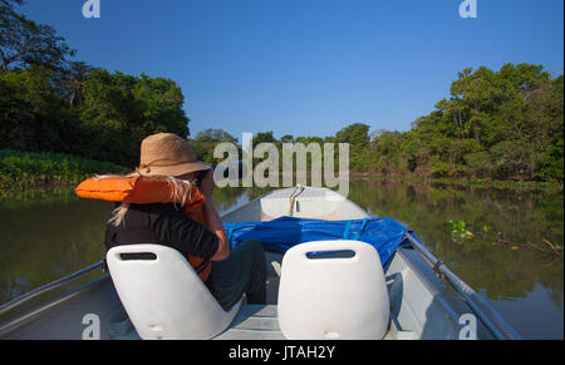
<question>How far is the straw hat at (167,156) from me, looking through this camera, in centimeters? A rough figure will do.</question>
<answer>It's 133 cm away.</answer>
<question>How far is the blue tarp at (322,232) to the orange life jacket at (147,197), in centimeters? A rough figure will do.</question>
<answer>approx 147 cm</answer>
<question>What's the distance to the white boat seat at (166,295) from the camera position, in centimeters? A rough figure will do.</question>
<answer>The depth is 117 cm.</answer>
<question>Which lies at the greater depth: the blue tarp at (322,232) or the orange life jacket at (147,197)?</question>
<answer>The blue tarp.</answer>
